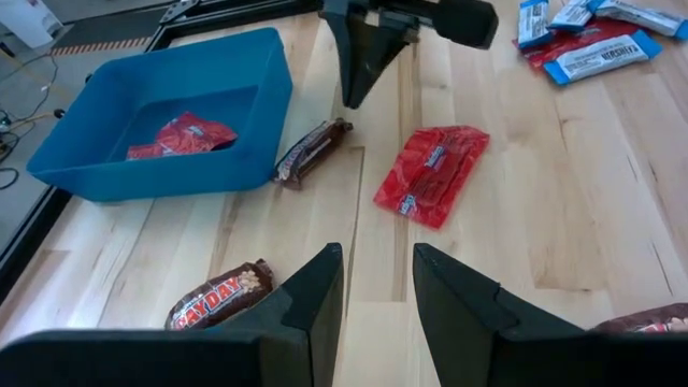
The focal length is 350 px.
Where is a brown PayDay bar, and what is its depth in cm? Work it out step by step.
Position in the image: (232, 291)
Opposite edges: (164, 326), (271, 273)
Apparent span = √((271 - 164)² + (326 - 273)²) = 119 px
True span ≈ 9.0 cm
Distance = focal length × true span / apparent span = 350 × 9.0 / 119 = 26.5 cm
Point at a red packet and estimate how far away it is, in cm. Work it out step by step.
Position in the image: (438, 157)
Opposite edges: (401, 152), (461, 185)
Apparent span = √((461 - 401)² + (185 - 152)²) = 68 px
True span ≈ 6.1 cm
Distance = focal length × true span / apparent span = 350 × 6.1 / 68 = 31.4 cm
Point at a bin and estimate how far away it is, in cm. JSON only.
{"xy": [220, 79], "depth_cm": 44.7}
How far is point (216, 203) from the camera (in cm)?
35.3
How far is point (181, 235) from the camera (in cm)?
34.1
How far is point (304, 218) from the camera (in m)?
0.316
